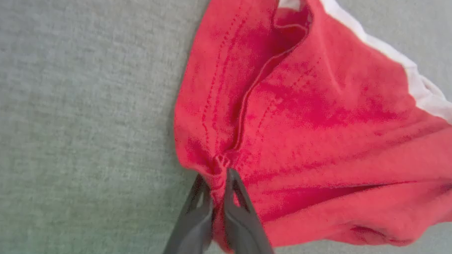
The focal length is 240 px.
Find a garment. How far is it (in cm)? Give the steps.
Position in the image: (366, 160)
Endpoints: (351, 16), (351, 243)
Apparent size = 243 − 16 = 227 px
Real size ≈ 15.0 cm
Depth = focal length × real size ÷ apparent size = 240 × 15.0 ÷ 227 = 15.9 cm
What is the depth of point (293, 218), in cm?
13.2
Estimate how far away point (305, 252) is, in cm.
15.3
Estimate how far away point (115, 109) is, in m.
0.094
